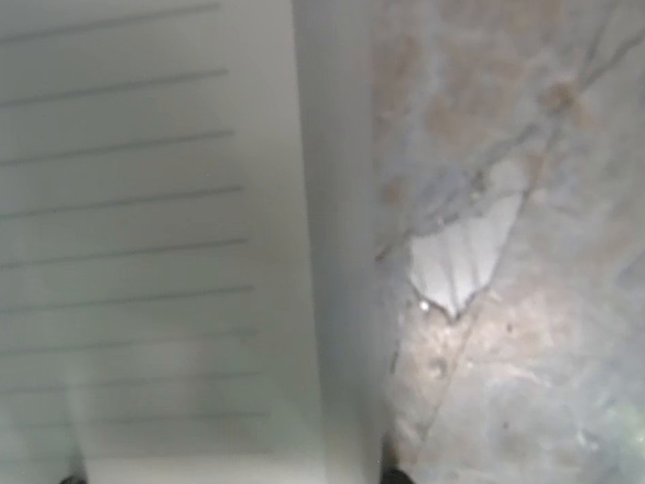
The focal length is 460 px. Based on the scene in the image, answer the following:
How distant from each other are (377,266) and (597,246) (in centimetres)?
3.6

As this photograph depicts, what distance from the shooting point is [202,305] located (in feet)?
0.282

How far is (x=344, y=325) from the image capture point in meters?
0.090

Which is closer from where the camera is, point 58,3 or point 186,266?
point 58,3

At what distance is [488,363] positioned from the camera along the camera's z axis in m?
0.096

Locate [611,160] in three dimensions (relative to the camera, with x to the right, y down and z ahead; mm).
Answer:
(44, -12, 83)

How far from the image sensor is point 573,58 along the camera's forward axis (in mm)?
76

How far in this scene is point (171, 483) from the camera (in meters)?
0.101

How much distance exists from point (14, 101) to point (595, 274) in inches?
4.01

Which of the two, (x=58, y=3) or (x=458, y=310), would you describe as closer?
(x=58, y=3)

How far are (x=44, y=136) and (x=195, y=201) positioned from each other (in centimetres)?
2.7

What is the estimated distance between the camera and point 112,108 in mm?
69

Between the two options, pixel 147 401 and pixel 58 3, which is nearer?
pixel 58 3

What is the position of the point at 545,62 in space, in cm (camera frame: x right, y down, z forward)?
(3.2, -2.5, 7.6)

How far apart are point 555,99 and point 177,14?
59mm

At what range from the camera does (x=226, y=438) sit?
98 mm

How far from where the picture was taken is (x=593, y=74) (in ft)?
0.254

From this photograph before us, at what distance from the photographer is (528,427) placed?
102mm

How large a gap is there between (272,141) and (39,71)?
39 mm

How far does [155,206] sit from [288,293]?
0.094 feet

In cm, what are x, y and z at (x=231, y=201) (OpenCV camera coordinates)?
(-1.6, -0.7, 7.9)
